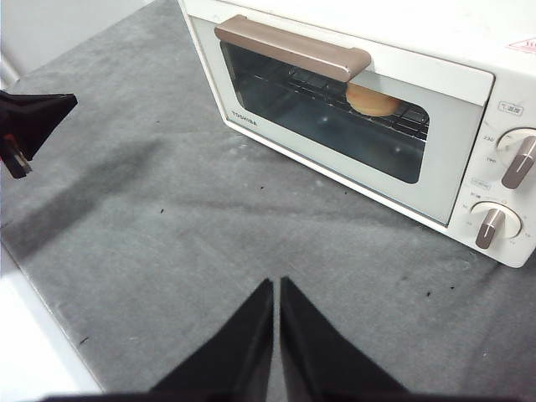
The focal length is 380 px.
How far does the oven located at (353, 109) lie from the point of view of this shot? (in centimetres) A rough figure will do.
35cm.

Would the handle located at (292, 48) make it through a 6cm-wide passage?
yep

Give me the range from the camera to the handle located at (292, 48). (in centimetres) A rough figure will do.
Somewhere near 28cm.

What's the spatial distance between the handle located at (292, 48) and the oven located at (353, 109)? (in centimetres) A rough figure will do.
That's roughly 9cm.

